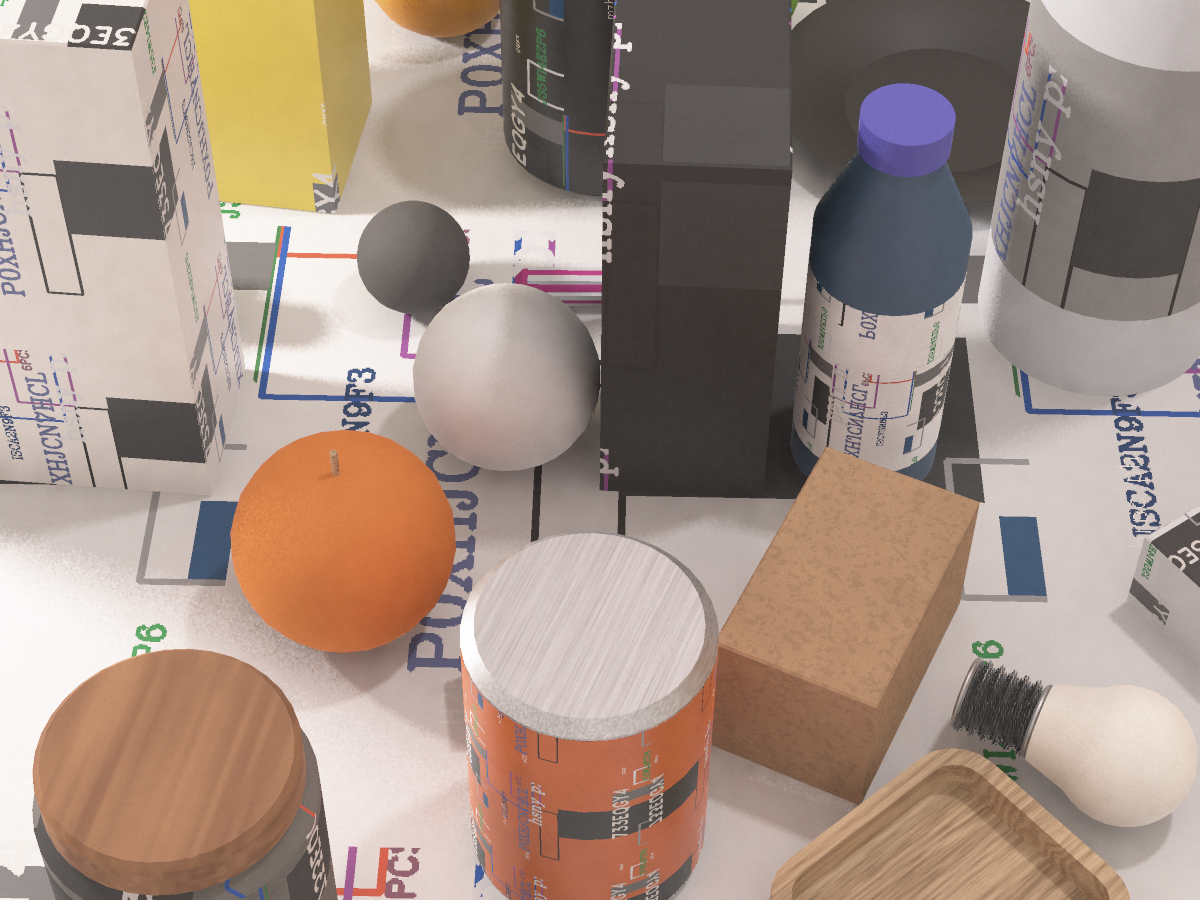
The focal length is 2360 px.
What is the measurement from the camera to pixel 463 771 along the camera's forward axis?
767mm

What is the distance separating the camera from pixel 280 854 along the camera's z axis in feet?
2.065

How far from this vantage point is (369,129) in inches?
38.41

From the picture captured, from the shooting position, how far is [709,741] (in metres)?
0.698

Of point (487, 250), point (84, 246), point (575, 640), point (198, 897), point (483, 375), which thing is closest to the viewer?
point (198, 897)

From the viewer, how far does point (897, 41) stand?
3.299ft

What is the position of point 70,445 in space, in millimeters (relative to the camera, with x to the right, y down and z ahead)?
(-186, -2, 829)

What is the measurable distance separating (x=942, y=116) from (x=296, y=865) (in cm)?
30.8

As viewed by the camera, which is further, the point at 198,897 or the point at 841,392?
the point at 841,392

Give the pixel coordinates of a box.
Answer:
(693, 242)

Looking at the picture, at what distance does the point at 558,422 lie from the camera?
81.6cm

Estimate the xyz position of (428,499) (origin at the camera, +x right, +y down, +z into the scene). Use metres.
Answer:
(-0.056, 0.016, 0.769)

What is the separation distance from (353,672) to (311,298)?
0.590 ft

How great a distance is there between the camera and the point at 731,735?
0.765m

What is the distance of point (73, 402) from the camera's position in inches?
31.96

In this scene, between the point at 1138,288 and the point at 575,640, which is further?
the point at 1138,288

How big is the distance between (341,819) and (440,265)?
0.225 m

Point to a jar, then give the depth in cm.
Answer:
(180, 786), 62.3 cm

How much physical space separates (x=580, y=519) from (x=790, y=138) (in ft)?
0.566
